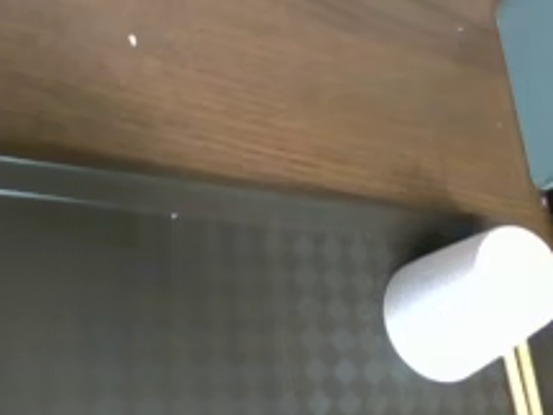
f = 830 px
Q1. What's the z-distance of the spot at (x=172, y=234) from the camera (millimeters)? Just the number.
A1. 443

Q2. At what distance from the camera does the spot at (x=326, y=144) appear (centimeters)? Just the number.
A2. 51.1

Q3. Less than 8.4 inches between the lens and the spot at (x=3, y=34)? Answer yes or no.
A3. No.

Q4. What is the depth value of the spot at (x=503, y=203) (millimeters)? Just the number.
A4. 556

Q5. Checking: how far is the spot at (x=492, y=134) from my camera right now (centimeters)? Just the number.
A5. 57.7

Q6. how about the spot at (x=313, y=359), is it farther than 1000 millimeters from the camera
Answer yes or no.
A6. No.

